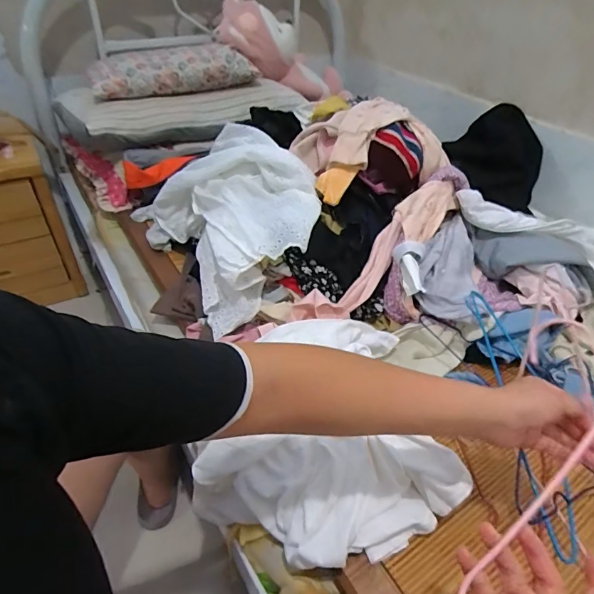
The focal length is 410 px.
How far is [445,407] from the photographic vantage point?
38.6 cm

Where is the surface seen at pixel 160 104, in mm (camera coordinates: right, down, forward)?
(-379, -535, 1129)

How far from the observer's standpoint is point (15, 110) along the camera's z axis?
1.28 m

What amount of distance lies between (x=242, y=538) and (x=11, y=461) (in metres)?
0.41

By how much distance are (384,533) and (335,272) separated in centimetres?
42.0

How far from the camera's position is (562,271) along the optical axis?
30.21 inches

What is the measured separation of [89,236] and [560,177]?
139.3 centimetres

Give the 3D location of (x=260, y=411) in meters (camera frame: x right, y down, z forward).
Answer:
(-0.031, 0.096, 0.343)

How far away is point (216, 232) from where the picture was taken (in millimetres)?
728

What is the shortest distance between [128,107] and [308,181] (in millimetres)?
629

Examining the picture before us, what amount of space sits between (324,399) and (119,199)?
96.5 cm

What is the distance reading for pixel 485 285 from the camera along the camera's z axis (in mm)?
841

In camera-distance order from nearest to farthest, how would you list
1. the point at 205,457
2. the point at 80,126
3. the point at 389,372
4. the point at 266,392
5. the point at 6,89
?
the point at 266,392, the point at 389,372, the point at 205,457, the point at 80,126, the point at 6,89

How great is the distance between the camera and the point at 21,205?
3.709ft

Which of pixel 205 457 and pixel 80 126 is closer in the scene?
pixel 205 457

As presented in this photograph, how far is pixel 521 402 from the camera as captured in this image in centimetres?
39.6

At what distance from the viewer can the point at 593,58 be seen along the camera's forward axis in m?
1.12

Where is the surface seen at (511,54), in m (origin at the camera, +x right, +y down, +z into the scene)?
(0.709, -0.803, 1.347)

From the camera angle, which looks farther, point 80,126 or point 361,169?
point 80,126

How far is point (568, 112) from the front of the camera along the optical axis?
47.26 inches

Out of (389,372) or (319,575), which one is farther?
(319,575)

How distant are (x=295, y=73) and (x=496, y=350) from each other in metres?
1.19

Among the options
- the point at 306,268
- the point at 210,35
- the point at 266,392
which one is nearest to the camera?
the point at 266,392
